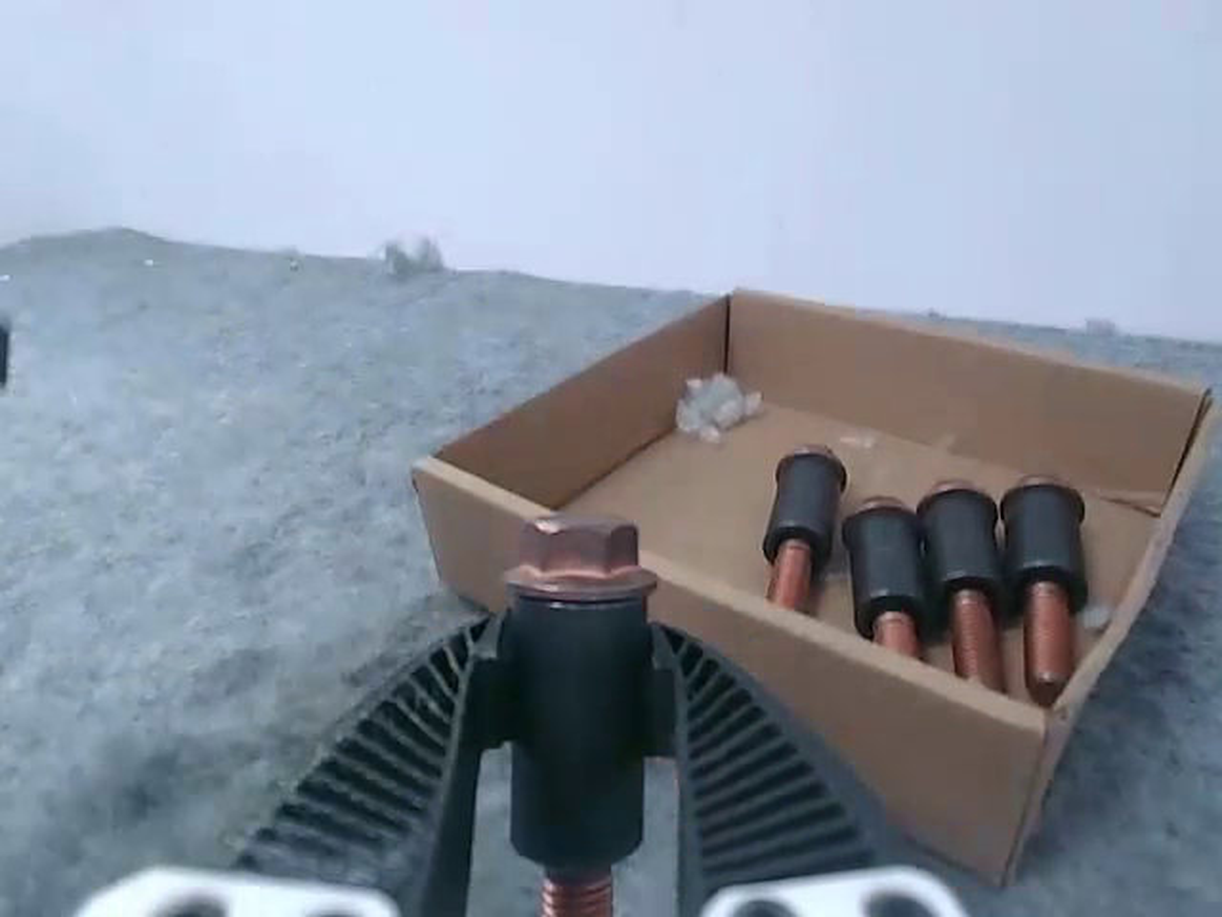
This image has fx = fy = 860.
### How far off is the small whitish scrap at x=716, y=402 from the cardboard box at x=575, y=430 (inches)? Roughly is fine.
roughly 2 in

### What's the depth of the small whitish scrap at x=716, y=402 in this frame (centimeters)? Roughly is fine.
roughly 29 cm

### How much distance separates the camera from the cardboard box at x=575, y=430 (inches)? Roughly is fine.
roughly 10 in

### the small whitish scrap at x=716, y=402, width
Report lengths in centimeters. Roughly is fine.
roughly 2 cm

